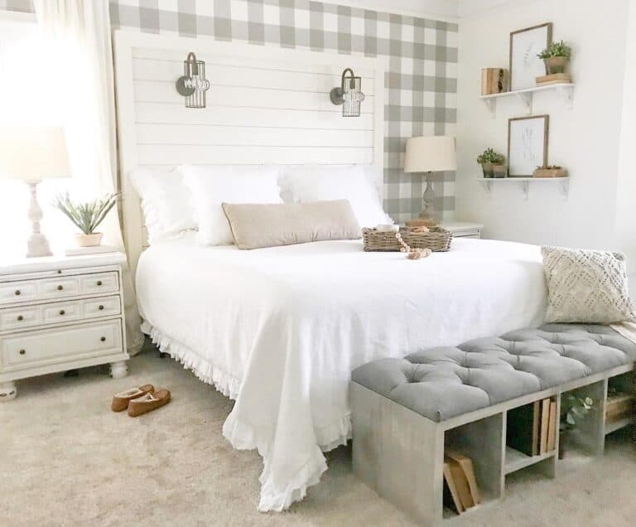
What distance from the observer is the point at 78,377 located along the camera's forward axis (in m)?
3.27

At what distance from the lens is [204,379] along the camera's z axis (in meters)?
2.65

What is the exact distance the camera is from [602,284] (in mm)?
2492

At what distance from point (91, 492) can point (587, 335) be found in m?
1.93

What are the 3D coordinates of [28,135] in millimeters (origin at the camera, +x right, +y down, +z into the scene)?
(-1427, -631, 2986)

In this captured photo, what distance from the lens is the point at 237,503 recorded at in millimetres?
1986

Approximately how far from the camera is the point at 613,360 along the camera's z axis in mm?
2219

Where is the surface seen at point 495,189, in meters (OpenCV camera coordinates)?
(1.38, -0.58, 4.71)

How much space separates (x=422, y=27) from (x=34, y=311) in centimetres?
352

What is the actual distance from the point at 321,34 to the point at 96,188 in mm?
1941

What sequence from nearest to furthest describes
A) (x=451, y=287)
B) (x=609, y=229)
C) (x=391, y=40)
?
(x=451, y=287), (x=609, y=229), (x=391, y=40)

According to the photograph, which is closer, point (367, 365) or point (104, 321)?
point (367, 365)

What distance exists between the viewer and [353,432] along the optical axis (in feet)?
6.90

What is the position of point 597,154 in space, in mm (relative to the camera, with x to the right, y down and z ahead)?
(1799, -701, 3898)

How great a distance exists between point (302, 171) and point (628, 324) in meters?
2.13

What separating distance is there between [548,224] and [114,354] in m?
3.02

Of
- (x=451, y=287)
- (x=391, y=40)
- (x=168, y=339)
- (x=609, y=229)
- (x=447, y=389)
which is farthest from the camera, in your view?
(x=391, y=40)

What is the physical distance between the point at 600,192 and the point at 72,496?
11.4ft

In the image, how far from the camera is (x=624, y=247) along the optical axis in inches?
152

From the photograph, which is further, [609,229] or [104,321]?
[609,229]

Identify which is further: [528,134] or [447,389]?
[528,134]

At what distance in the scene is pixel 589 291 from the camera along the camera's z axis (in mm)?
2490

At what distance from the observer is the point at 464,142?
4.97m
